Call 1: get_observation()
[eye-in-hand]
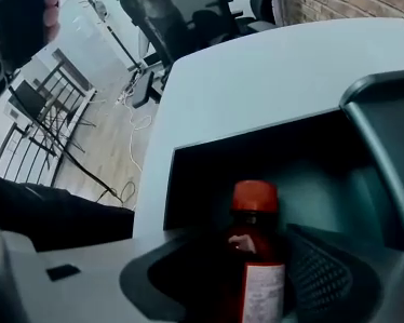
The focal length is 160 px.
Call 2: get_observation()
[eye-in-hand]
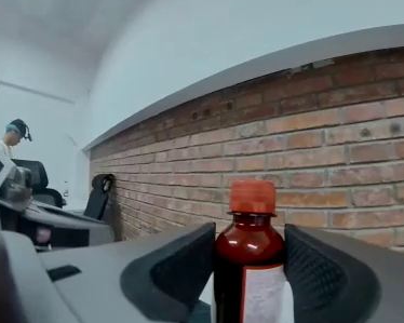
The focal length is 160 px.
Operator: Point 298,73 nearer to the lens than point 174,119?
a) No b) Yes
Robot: b
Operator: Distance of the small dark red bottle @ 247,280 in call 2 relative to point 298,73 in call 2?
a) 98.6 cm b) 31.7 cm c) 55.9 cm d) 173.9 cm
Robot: c
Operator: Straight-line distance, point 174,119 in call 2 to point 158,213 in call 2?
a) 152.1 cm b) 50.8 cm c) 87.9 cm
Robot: b
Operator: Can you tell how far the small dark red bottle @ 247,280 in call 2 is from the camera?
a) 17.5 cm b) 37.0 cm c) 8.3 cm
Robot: c
